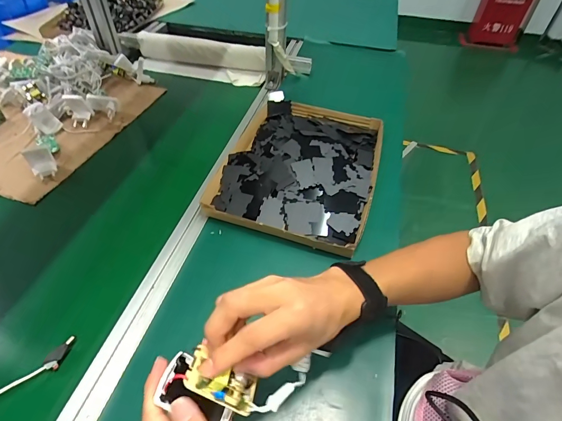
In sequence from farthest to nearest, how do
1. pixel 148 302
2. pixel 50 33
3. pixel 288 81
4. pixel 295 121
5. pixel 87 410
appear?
pixel 50 33 → pixel 288 81 → pixel 295 121 → pixel 148 302 → pixel 87 410

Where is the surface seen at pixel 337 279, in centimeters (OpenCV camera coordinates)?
(5.4, 6.6, 31.9)

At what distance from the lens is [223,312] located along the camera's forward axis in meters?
0.240

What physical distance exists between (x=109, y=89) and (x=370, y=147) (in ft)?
2.079

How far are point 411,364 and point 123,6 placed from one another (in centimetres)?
125.5

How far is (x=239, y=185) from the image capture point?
0.556 m

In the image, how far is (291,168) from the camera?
56.2 cm

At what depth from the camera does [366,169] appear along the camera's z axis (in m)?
0.585

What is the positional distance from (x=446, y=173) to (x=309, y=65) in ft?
4.146

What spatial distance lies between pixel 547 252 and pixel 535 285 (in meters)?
0.040

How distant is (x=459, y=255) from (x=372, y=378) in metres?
0.174

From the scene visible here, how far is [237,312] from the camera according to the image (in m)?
0.242

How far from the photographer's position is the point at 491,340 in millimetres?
587

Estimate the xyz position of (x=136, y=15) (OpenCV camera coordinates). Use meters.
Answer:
(-0.453, -0.612, 1.047)

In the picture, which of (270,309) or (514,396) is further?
(514,396)

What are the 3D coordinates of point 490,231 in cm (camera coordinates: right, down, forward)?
(23.6, 2.4, 37.8)

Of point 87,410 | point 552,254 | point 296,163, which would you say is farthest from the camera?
point 296,163

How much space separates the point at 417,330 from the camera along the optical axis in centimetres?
62.6

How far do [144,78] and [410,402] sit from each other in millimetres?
869

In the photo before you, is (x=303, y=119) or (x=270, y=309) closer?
(x=270, y=309)

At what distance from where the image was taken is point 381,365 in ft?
1.303

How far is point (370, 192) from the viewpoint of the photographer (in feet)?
1.803
